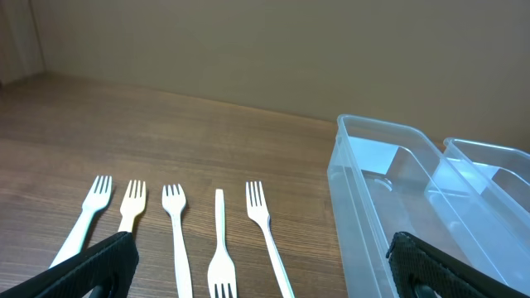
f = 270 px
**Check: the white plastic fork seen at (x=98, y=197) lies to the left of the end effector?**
yes

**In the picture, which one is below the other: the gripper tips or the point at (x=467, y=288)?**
the point at (x=467, y=288)

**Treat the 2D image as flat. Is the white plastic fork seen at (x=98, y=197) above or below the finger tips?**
above

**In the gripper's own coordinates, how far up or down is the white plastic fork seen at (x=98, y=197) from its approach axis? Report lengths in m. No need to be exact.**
down 0.12 meters

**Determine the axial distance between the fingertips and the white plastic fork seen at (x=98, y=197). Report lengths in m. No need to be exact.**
0.19 meters

